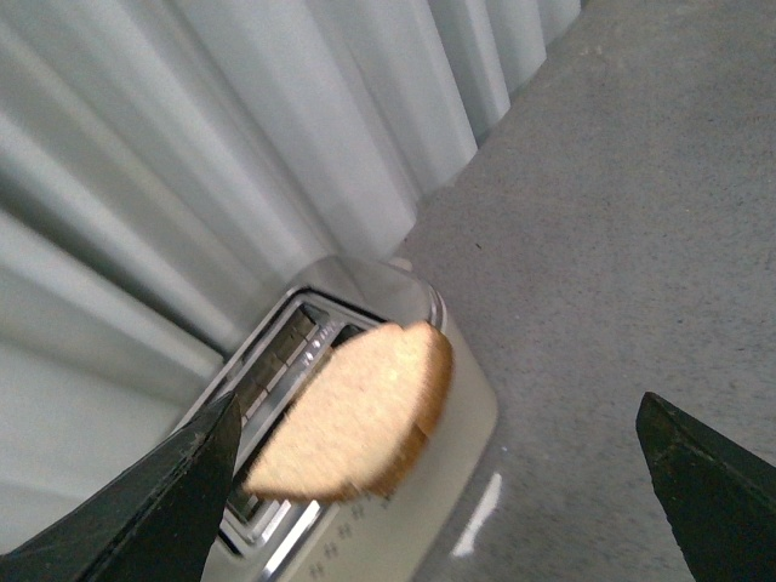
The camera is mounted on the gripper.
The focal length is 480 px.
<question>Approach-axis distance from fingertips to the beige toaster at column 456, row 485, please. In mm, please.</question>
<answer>188</answer>
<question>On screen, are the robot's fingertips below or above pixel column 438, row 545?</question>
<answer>above</answer>
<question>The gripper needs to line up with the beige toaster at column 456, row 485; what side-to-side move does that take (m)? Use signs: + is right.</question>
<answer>0.047</answer>
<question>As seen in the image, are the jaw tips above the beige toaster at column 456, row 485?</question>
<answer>yes</answer>
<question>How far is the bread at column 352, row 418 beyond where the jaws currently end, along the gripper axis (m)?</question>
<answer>0.109</answer>
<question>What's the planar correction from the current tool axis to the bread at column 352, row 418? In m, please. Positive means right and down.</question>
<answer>(-0.027, 0.110)</answer>
